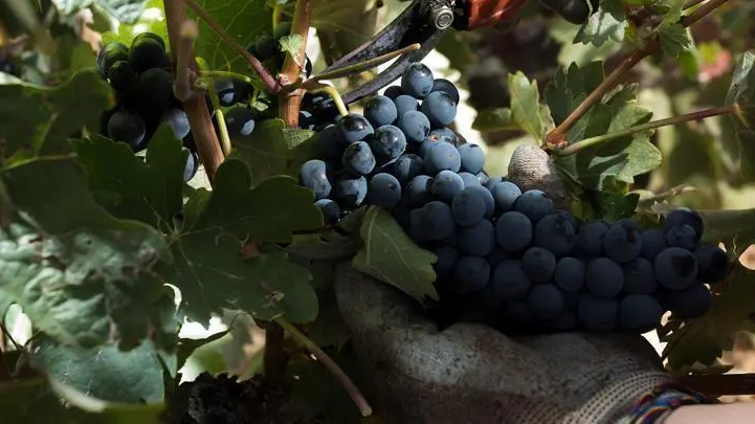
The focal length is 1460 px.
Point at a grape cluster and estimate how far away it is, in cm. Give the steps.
Location: (504, 223)
Edge pixels: (312, 119), (698, 314)
Size in the image = sqrt((698 - 312)^2 + (314 - 119)^2) = 432 px
Physical size: about 18.1 cm
Depth = focal length * physical size / size in the image = 1460 * 18.1 / 432 = 61.2 cm
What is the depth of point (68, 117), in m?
0.514
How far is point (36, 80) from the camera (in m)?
0.514
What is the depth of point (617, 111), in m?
0.671
